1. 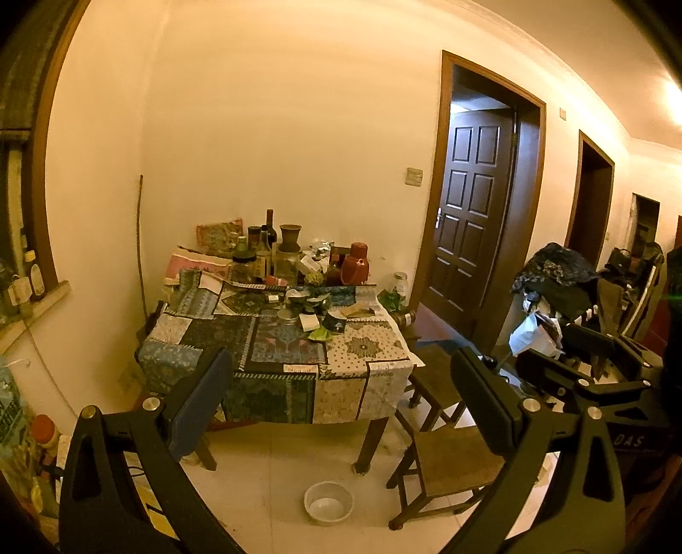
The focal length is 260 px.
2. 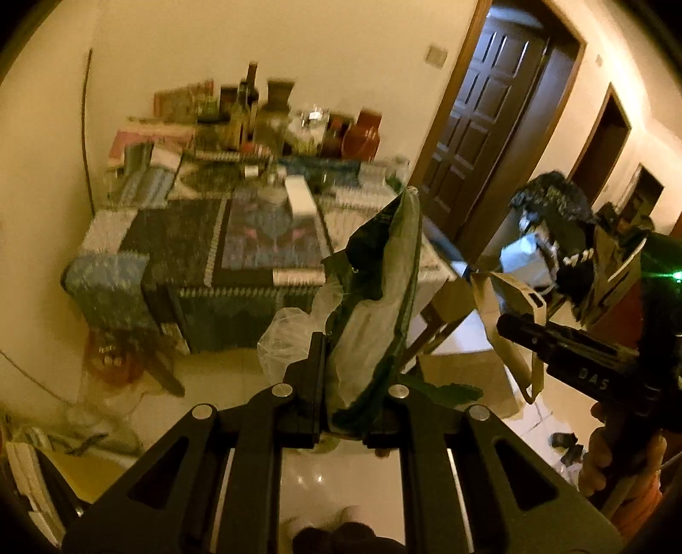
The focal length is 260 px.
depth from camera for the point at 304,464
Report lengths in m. 0.773 meters
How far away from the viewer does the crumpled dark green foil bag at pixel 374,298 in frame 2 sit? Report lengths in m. 0.099 meters
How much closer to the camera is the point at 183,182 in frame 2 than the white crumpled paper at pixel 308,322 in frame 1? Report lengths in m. 0.244 meters
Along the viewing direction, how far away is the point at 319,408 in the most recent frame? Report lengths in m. 0.073 meters
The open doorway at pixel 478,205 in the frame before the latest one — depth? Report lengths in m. 1.873 meters
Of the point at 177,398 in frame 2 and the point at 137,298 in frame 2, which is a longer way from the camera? the point at 177,398 in frame 2
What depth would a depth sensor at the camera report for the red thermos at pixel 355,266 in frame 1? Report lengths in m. 0.968 meters
